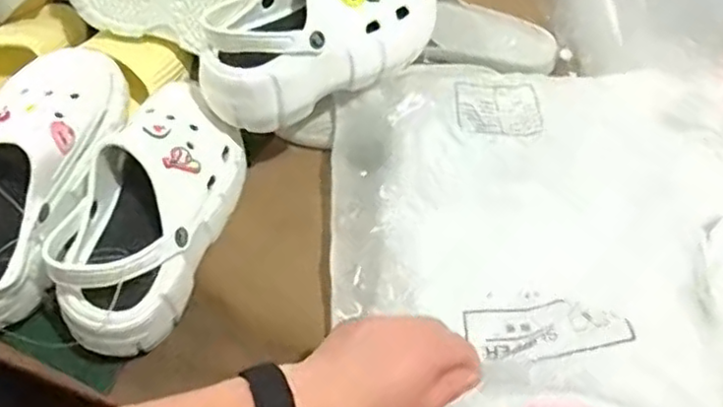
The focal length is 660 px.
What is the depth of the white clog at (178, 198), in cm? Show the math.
Opposite edges: (206, 105), (76, 343)
Real size ≈ 22.7 cm
Size in the image = √((206 - 76)² + (343 - 105)²) = 271 px
Depth = focal length × real size / size in the image = 660 × 22.7 / 271 = 55.3 cm
